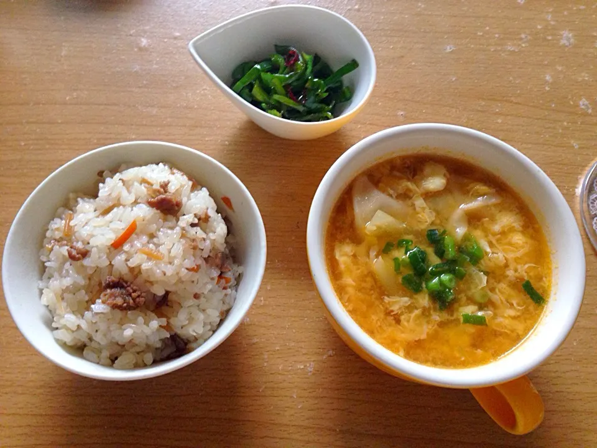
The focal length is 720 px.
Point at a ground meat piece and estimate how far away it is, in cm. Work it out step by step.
Position in the image: (121, 294)
Edges: (102, 287), (144, 302)
Size in the image = √((144 − 102)² + (302 − 287)²) = 45 px
True size ≈ 1.8 cm
Distance from the camera = focal length × true size ÷ size in the image = 720 × 1.8 ÷ 45 = 28.8 cm
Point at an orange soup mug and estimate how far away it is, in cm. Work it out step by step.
Position in the image: (555, 225)
Edges: (384, 130), (543, 414)
Size in the image = √((543 − 384)² + (414 − 130)²) = 325 px
True size ≈ 13.3 cm
Distance from the camera = focal length × true size ÷ size in the image = 720 × 13.3 ÷ 325 = 29.5 cm
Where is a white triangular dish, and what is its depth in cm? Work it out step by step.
Position in the image: (300, 37)
Edges: (190, 42), (375, 74)
Size in the image = √((375 − 190)² + (74 − 42)²) = 188 px
True size ≈ 9.2 cm
Distance from the camera = focal length × true size ÷ size in the image = 720 × 9.2 ÷ 188 = 35.2 cm
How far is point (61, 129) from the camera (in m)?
0.355
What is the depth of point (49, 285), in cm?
30.1
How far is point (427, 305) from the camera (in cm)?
30.1
